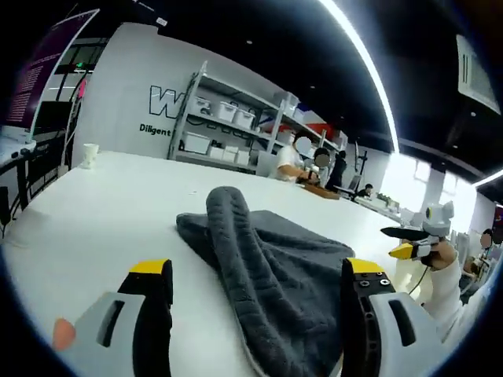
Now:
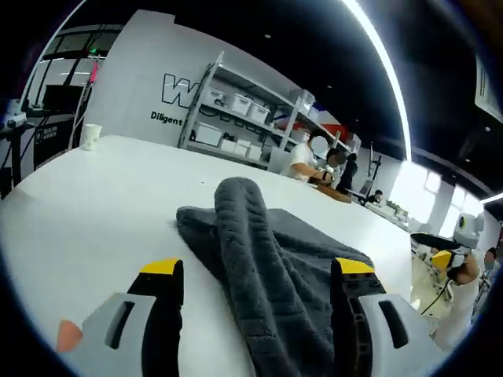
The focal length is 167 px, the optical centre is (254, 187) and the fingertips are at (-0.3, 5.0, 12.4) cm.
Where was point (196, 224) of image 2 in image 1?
[193, 227]
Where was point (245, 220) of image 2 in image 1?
[231, 220]
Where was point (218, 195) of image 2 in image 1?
[208, 202]
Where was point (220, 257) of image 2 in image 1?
[213, 250]
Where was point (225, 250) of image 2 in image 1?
[216, 243]
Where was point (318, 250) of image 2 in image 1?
[298, 243]
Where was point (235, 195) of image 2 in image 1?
[222, 201]
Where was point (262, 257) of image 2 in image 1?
[245, 247]
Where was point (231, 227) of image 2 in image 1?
[220, 226]
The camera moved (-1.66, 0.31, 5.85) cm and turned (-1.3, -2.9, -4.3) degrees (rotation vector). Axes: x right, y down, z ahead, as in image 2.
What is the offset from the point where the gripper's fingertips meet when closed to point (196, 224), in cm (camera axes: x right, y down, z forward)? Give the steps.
Match in image 1: (193, 227)
Lens distortion: small
Without the rotation = (193, 227) rotated by (1.3, 2.9, 4.3) degrees = (200, 218)
Parallax in y = 218 - 224 = -6 px, too small to triangulate
Depth by eye ~ 23.0 cm
Right of the camera ~ -8.4 cm
Down from the camera ~ 5.3 cm
From the fingertips = (right, down, depth) - fingertips = (-8.4, 5.3, 23.0) - (-0.3, 5.0, 12.4) = (-8.1, 0.3, 10.6) cm
If I closed now, would that point be between the fingertips? no
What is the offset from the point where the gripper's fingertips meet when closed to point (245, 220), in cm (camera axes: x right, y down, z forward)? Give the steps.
Match in image 1: (231, 220)
Lens distortion: small
Without the rotation = (231, 220) rotated by (1.3, 2.9, 4.3) degrees = (237, 214)
Parallax in x = 237 - 245 = -8 px, too small to triangulate
Depth by eye ~ 20.3 cm
Right of the camera = (x - centre x) * depth / focal length = (245 - 254) * 20.3 / 167 = -1.1 cm
Down from the camera = (y - centre y) * depth / focal length = (220 - 187) * 20.3 / 167 = 4.0 cm
From the fingertips = (right, down, depth) - fingertips = (-1.1, 4.0, 20.3) - (-0.3, 5.0, 12.4) = (-0.8, -1.0, 7.9) cm
If I closed now, would that point be between the fingertips? no
